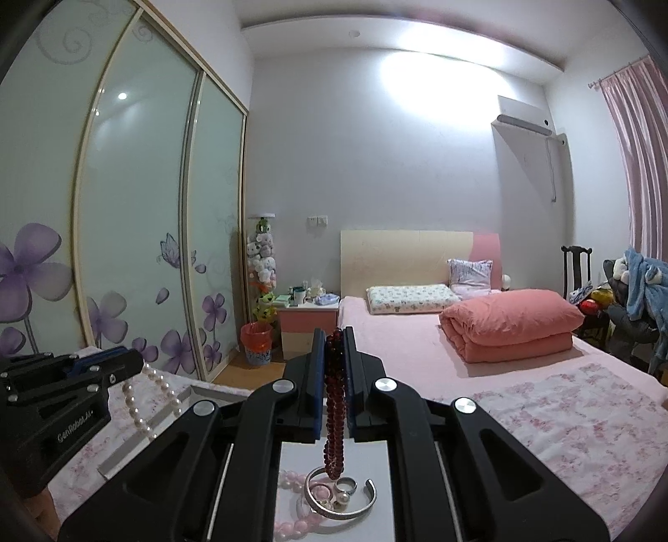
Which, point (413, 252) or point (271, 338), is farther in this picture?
point (413, 252)

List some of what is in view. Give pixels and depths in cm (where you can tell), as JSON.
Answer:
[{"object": "pearl necklace", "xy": [135, 411]}, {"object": "white tray", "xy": [375, 454], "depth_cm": 23.0}, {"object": "pink bead bracelet", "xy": [292, 521]}, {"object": "red bead necklace", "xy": [334, 400]}, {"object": "silver bangle", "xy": [340, 498]}, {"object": "folded pink quilt", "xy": [509, 329], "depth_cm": 89.9}]

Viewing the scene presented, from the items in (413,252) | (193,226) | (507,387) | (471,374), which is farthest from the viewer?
(413,252)

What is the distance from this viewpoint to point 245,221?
2190mm

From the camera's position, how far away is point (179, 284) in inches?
53.83

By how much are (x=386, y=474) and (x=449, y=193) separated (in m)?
2.306

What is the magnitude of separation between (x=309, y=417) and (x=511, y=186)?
277.1cm

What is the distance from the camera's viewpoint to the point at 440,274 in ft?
6.792

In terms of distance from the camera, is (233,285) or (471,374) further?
(233,285)

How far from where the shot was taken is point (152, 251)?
1118 millimetres

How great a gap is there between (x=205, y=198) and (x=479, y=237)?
224.3 centimetres

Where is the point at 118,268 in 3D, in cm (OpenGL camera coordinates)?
(-97.4, 1.1, -86.6)

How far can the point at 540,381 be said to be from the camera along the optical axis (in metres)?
0.308

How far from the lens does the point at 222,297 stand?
1.870 m

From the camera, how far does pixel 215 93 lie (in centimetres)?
148.3

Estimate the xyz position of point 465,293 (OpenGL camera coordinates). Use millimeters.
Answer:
(1028, -173, -1819)

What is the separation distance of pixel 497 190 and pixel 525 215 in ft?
1.351

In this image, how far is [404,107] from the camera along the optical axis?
2024 millimetres
